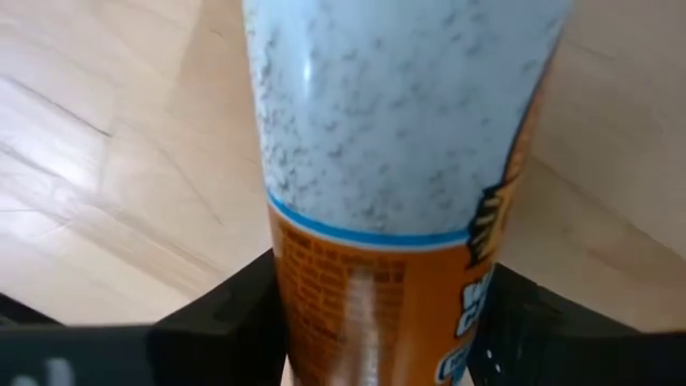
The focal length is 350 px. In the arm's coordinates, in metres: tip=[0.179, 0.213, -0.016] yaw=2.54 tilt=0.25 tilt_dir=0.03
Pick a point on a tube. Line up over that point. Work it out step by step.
Tube: at (407, 161)
Spot straight below the gripper: (376, 253)
Offset right in the image ~ 0.007 m
Offset up in the image ~ 0.050 m
Image right, in the arm's axes = (cos(yaw), sin(yaw)) = (cos(2.54), sin(2.54)) = (-0.824, 0.566)
Image up, in the arm's axes = (-sin(yaw), cos(yaw)) = (-0.566, -0.824)
Move = offset right * image right + offset up * image up = 0.007 * (-0.824, 0.566) + 0.050 * (-0.566, -0.824) = (-0.034, -0.037) m
Target = tip + move = (0.179, 0.213) + (-0.034, -0.037) = (0.145, 0.176) m
Length of the move = sqrt((-0.034)**2 + (-0.037)**2) = 0.050 m
Lined up before the move (within 0.02 m)? 0.050 >= 0.02, so no
